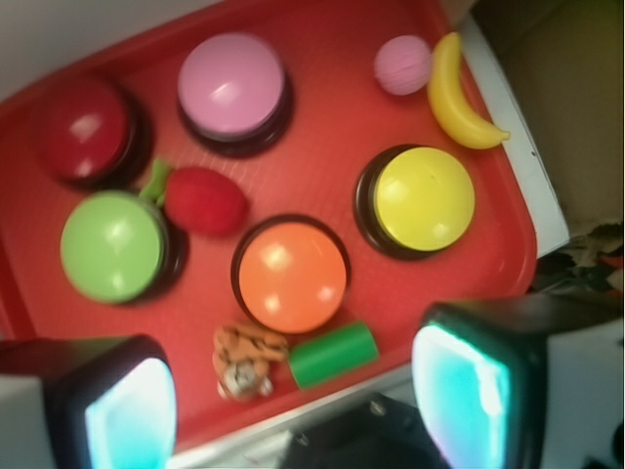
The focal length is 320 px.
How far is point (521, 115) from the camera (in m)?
0.268
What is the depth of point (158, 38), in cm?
23.0
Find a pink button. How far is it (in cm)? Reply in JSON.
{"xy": [231, 85], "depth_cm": 21.7}
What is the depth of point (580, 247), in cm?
26.3
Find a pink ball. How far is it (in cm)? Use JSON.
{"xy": [403, 65], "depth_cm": 22.5}
